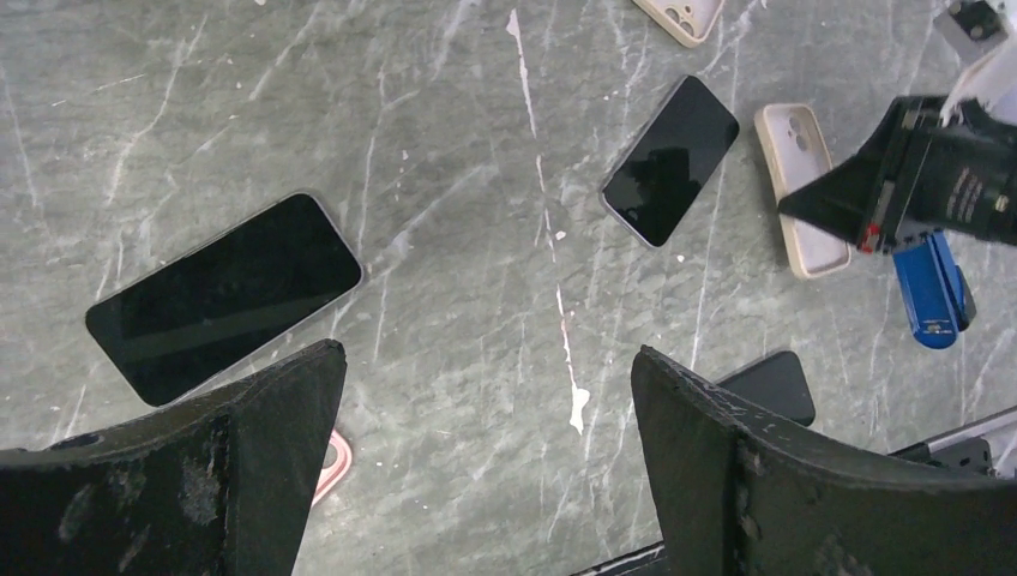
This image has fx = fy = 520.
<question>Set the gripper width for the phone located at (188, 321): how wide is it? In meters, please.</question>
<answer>0.069</answer>
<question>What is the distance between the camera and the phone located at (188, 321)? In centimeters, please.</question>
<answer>30.6</answer>
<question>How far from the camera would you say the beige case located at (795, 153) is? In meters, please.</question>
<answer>0.459</answer>
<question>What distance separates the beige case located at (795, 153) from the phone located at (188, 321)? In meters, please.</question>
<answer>0.494</answer>
